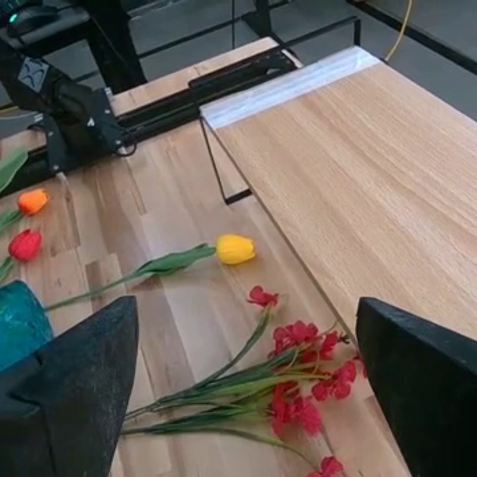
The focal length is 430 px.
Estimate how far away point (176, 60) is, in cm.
282.5
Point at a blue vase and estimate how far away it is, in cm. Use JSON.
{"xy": [0, 316], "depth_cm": 40.7}
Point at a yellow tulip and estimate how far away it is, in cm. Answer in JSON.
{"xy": [236, 247], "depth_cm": 49.4}
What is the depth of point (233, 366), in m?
0.428
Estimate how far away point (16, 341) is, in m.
0.414
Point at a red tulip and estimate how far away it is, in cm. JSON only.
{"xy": [24, 247], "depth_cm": 57.9}
